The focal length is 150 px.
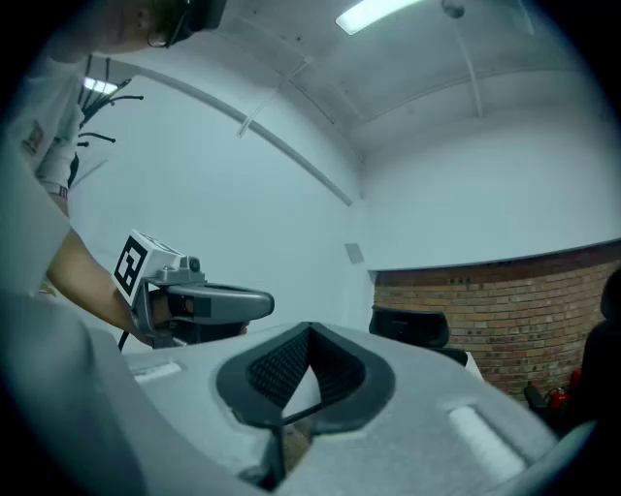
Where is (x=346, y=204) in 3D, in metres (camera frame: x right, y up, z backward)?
(0.427, 0.515, -1.737)

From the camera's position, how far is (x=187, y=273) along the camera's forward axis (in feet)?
0.498

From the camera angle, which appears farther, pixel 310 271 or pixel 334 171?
pixel 334 171

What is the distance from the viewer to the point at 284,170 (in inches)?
45.17

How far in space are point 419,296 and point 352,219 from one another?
3.650 ft

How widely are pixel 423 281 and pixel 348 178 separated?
146.6 centimetres

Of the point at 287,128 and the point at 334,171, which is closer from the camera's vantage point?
the point at 287,128

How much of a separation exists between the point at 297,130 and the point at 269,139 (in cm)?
36.7

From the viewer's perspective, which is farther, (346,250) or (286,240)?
(346,250)

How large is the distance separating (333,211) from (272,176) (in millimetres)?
731

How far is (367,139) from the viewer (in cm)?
189.8

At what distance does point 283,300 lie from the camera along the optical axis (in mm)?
989

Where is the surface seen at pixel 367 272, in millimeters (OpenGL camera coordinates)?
(601, -284, -1530)

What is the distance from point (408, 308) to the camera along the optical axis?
121.2 centimetres

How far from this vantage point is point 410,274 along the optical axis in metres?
1.313

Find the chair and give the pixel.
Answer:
(410, 326)

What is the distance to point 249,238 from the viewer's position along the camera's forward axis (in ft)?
2.915

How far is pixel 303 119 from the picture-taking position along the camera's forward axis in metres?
1.308
